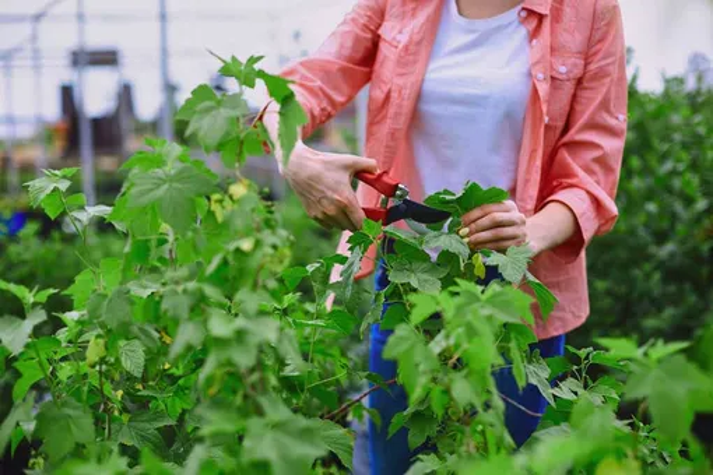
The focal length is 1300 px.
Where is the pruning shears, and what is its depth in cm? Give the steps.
Position in the image: (399, 204)
Endpoints: (355, 176), (442, 221)
Size in the image = sqrt((442 - 355)^2 + (221 - 176)^2) = 98 px
True size: about 12.8 cm
Distance from the camera = focal length * true size / size in the image = 1300 * 12.8 / 98 = 169.8 cm
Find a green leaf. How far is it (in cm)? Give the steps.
Position in the image: (668, 394)
Endpoints: (659, 365), (684, 436)
Size in the image = sqrt((684 - 659)^2 + (436 - 365)^2) = 75 px
True size: about 7.3 cm
Distance from the camera = focal length * true size / size in the image = 1300 * 7.3 / 75 = 126.5 cm
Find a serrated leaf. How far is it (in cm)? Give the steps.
Position in the image: (171, 193)
Endpoints: (129, 192), (210, 192)
Size in the image = 210 - 129 = 81 px
True size: about 8.8 cm
Distance from the camera = focal length * true size / size in the image = 1300 * 8.8 / 81 = 141.2 cm
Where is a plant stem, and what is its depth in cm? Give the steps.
Position in the image: (105, 404)
Endpoints: (99, 363), (109, 437)
Size in the image = sqrt((109 - 99)^2 + (437 - 363)^2) = 75 px
True size: about 8.9 cm
Distance from the camera = focal length * true size / size in the image = 1300 * 8.9 / 75 = 154.3 cm
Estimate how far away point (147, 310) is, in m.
1.400
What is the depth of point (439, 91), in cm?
188.4
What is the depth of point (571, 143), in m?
1.829
